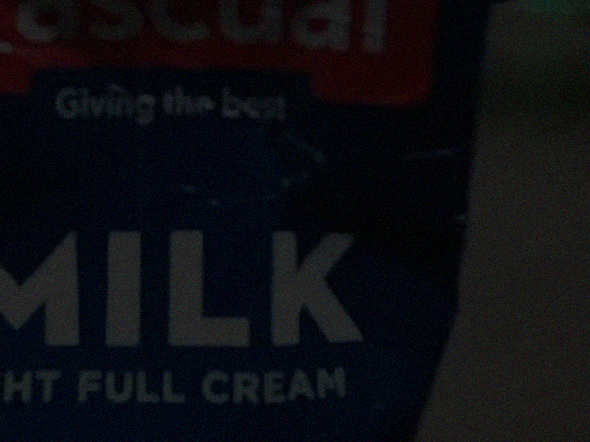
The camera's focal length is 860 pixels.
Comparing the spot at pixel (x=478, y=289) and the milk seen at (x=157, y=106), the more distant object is the spot at pixel (x=478, y=289).
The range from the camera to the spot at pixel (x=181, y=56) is 73 mm.
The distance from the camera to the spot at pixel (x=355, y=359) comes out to 85 mm.
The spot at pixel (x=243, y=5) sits 72 mm from the camera.
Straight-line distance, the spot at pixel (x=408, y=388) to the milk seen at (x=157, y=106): 38 mm.
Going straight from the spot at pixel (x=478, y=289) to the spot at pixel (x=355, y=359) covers 299 mm.
